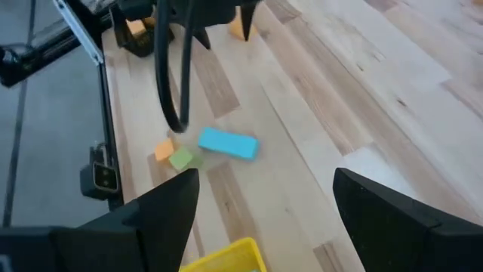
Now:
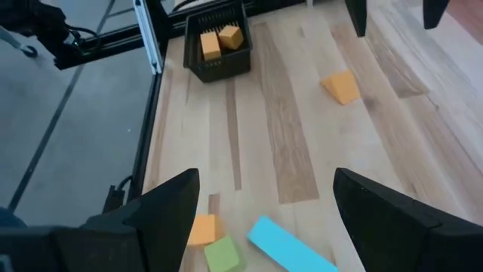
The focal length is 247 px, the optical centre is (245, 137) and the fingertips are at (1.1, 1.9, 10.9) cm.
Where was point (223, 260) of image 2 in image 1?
[183, 160]
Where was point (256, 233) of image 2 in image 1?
[204, 139]
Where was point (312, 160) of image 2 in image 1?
[232, 85]
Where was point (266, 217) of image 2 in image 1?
[208, 128]
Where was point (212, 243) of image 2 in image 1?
[172, 154]
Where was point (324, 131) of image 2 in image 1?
[237, 63]
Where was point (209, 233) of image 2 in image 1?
[169, 150]
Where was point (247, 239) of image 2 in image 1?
[199, 147]
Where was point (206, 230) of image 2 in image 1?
[167, 148]
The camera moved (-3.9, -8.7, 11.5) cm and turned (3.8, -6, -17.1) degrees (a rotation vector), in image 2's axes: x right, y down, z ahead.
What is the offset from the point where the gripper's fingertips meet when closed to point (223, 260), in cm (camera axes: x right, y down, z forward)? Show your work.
In image 1: (183, 160)
Lens distortion: small
Corrected for the turn = (183, 160) rotated by (-3.8, 6, 17.1) degrees = (203, 161)
Shift in y = 161 - 260 = -99 px
Pixels from centre = 161 - 137 = 24 px
Depth = (focal length × move down - pixels from centre × move ahead) / shift = (247 × (-8.7) - 24 × 11.5) / (-99) = (-2148.9 - 276) / (-99) = -2424.9 / (-99) = 24.5 cm
Right of the camera = (x - centre x) × depth / focal length = (223 - 245) × 24.5 / 247 = -2.2 cm
Down from the camera = (y - centre y) × depth / focal length = (260 - 137) × 24.5 / 247 = 12.2 cm
From the fingertips = (right, down, depth) - fingertips = (-2.2, 12.2, 24.5) - (1.1, 1.9, 10.9) = (-3.3, 10.3, 13.6) cm
Between the fingers? no
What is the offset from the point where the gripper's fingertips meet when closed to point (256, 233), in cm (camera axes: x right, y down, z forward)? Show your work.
In image 1: (204, 139)
Lens distortion: small
Corrected for the turn = (204, 139) rotated by (-3.8, 6, 17.1) degrees = (229, 147)
Shift in y = 147 - 233 = -86 px
Pixels from centre = 147 - 137 = 10 px
Depth = (focal length × move down - pixels from centre × move ahead) / shift = (247 × (-8.7) - 10 × 11.5) / (-86) = (-2148.9 - 115) / (-86) = -2263.9 / (-86) = 26.3 cm
Right of the camera = (x - centre x) × depth / focal length = (256 - 245) × 26.3 / 247 = 1.2 cm
Down from the camera = (y - centre y) × depth / focal length = (233 - 137) × 26.3 / 247 = 10.2 cm
From the fingertips = (right, down, depth) - fingertips = (1.2, 10.2, 26.3) - (1.1, 1.9, 10.9) = (0.1, 8.3, 15.4) cm
Between the fingers? no
